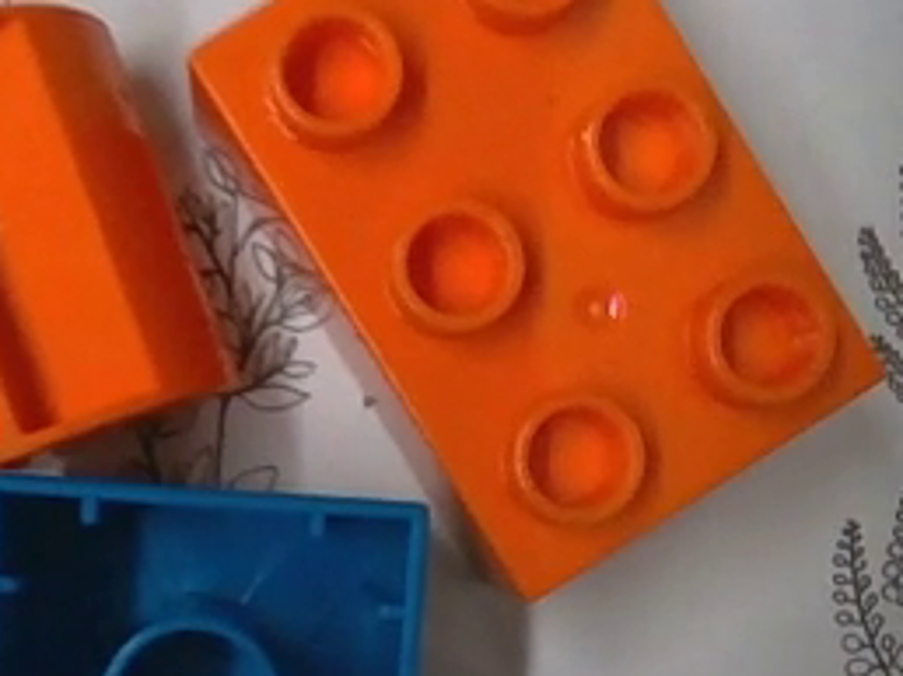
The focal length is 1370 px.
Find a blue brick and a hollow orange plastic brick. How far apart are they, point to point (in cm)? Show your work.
Blue brick: pixel (197, 660), depth ~ 10.0 cm
Hollow orange plastic brick: pixel (502, 155), depth ~ 9.9 cm
Offset in the image plane ~ 4.3 cm
Depth offset = 10.0 - 9.9 = 0.1 cm
Distance = sqrt(offset in the image plane**2 + depth offset**2) = sqrt(4.3**2 + 0.1**2) = 4.3 cm
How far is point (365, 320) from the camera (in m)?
0.098
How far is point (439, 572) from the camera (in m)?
0.119
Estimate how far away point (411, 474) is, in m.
0.119
